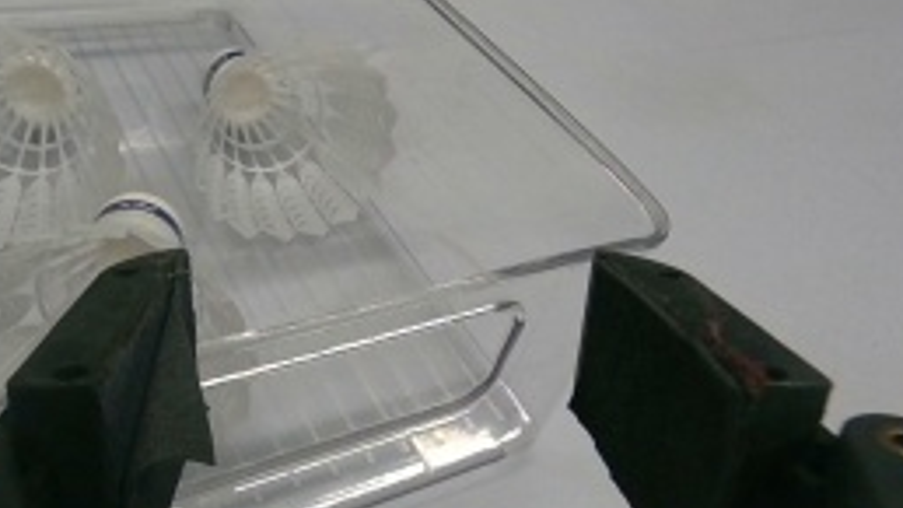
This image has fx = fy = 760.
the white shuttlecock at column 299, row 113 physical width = 6.5 centimetres
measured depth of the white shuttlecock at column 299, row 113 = 25.0 centimetres
